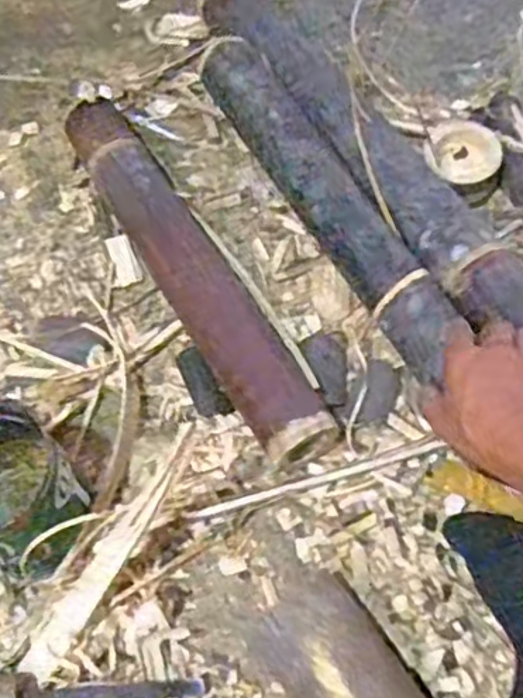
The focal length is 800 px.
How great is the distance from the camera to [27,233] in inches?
29.74

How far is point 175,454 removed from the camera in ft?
2.108

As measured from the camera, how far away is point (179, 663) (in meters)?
0.573

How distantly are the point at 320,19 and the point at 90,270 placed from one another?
389 mm

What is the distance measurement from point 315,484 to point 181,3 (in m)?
0.566

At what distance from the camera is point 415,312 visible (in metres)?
0.651

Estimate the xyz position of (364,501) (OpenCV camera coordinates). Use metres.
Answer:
(0.082, 0.122, 0.632)

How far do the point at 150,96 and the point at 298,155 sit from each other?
20.8cm

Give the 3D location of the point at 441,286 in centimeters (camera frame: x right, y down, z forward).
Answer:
(15.2, -5.2, 67.6)

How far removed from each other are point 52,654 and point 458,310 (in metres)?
0.419

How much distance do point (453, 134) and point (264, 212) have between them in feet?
0.640

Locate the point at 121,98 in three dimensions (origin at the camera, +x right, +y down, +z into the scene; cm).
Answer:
(-14.5, -26.0, 83.5)

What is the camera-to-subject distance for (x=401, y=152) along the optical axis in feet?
2.375

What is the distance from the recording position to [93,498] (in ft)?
1.994

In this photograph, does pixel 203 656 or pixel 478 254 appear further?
pixel 478 254

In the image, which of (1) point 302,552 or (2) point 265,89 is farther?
(2) point 265,89

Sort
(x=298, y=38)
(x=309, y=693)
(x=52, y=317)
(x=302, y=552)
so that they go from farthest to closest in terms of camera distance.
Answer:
(x=298, y=38), (x=52, y=317), (x=302, y=552), (x=309, y=693)

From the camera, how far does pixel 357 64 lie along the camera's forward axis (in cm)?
82.3

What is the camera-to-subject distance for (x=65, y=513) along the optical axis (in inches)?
22.94

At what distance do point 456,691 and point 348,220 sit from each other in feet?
1.263

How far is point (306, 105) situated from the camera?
0.742 m

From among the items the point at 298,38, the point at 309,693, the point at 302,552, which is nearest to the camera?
the point at 309,693

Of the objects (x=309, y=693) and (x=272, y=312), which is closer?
(x=309, y=693)
